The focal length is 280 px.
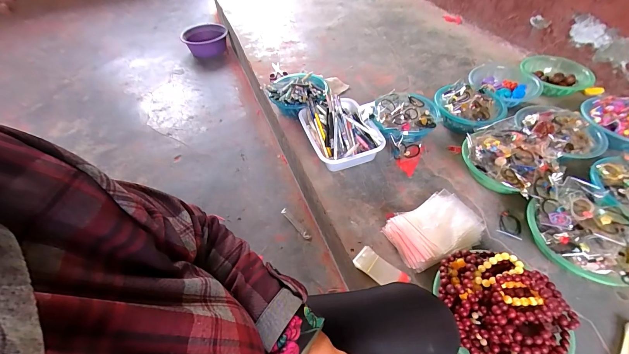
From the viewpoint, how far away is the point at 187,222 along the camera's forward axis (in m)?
0.307

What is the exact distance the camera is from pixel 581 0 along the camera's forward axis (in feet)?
3.434

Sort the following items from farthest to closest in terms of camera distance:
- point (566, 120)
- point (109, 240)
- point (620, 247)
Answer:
1. point (566, 120)
2. point (620, 247)
3. point (109, 240)

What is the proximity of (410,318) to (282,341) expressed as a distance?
0.212 meters

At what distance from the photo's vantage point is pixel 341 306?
433mm

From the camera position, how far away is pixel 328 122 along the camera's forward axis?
87.9 centimetres

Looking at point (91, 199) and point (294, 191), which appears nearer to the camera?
point (91, 199)

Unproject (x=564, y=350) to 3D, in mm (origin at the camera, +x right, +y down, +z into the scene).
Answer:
(428, 297, 486)

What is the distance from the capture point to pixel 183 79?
180.5cm

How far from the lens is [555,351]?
460 mm

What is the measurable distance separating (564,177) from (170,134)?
4.954 ft

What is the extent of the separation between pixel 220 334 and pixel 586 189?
2.907ft

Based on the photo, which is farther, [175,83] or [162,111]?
[175,83]

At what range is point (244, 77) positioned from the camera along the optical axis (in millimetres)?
1664

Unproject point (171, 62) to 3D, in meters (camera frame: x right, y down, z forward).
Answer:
(-1.054, -0.846, 2.093)

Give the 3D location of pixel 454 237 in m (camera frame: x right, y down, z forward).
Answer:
(0.335, 0.144, 0.680)

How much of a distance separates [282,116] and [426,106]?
520 millimetres

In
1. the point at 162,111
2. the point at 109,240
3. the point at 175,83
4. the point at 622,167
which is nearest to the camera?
the point at 109,240

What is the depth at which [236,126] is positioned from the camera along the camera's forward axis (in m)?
1.404

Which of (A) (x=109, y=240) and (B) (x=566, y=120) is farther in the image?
(B) (x=566, y=120)

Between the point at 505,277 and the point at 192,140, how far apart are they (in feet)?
4.207

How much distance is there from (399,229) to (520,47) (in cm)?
120.9

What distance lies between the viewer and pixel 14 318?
125 mm
